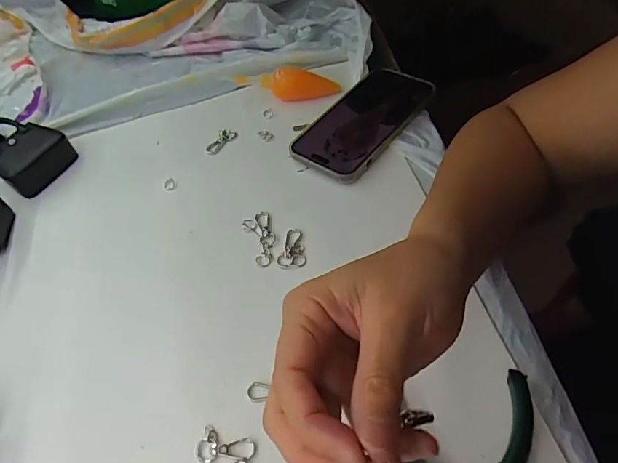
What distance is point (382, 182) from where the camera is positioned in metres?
0.434

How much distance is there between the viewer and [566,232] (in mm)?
725

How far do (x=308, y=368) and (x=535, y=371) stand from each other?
0.198 metres

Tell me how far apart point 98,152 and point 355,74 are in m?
0.309

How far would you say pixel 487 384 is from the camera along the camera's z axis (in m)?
0.303

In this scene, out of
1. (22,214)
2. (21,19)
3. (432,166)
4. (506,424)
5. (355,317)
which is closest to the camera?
(355,317)

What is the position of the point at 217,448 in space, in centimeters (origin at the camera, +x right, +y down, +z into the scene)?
(-6.1, 14.6, 30.3)

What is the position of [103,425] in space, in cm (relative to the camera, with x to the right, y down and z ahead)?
(-16.8, 15.8, 36.6)

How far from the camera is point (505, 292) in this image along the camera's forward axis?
1.113 ft

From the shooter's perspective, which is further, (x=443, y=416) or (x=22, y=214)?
(x=22, y=214)

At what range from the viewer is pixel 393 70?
52.2 cm

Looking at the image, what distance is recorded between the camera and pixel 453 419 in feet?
0.965

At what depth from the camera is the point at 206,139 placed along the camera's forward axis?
0.509 metres

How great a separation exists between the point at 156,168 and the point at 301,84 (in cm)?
18.4

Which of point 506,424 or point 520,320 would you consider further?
point 520,320

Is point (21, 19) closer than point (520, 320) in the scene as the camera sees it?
No

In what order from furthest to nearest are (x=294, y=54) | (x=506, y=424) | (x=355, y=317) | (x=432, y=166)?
(x=294, y=54), (x=432, y=166), (x=506, y=424), (x=355, y=317)

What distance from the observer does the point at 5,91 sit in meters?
0.629

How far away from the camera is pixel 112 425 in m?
0.367

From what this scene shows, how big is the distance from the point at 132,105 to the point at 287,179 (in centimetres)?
23.8

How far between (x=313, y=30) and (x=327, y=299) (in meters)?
0.487

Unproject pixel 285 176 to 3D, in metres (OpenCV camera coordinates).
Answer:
(-0.024, -0.056, 0.459)

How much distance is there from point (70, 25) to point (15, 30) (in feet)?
0.362
